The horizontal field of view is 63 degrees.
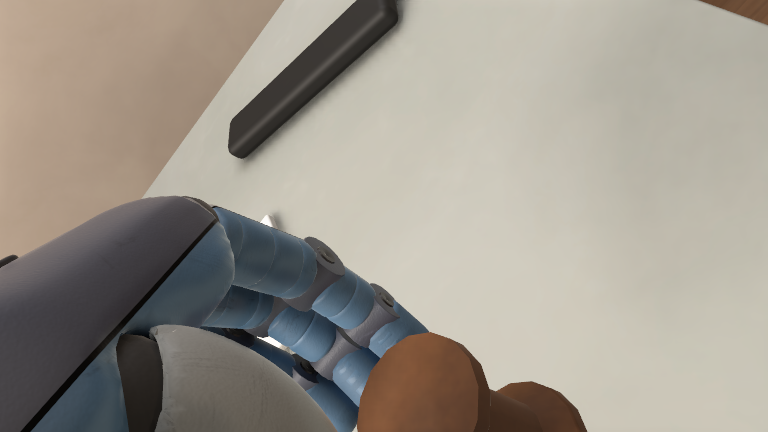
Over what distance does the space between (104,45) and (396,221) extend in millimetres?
1522

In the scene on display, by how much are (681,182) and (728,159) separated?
0.021 metres

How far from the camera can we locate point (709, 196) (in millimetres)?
267

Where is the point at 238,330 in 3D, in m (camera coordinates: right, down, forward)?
(-0.038, 0.030, 0.162)

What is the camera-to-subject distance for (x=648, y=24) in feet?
1.081

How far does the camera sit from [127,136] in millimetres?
1807

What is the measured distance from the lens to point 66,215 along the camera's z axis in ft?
6.134

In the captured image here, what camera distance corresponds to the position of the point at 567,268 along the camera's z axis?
0.303m

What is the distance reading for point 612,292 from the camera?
0.281m

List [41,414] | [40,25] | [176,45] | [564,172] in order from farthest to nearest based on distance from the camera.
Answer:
[176,45] > [40,25] > [564,172] > [41,414]

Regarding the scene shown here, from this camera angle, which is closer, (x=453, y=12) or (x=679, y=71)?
(x=679, y=71)

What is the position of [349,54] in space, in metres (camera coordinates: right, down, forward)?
(-0.029, -0.138, 0.530)

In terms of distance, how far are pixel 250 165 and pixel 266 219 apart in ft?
0.343

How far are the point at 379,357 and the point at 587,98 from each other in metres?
0.229

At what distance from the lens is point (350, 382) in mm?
164

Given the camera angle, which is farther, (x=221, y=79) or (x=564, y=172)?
(x=221, y=79)

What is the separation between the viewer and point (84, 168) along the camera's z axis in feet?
5.946

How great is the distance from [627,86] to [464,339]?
0.157 m

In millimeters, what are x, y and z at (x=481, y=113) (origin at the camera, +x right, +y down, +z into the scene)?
(62, -65, 395)

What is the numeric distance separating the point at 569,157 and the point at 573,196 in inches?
0.96

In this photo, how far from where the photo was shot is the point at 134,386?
0.242ft

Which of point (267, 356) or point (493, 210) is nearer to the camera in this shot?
point (267, 356)

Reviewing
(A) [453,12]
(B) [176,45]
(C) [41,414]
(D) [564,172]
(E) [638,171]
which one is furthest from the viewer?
(B) [176,45]
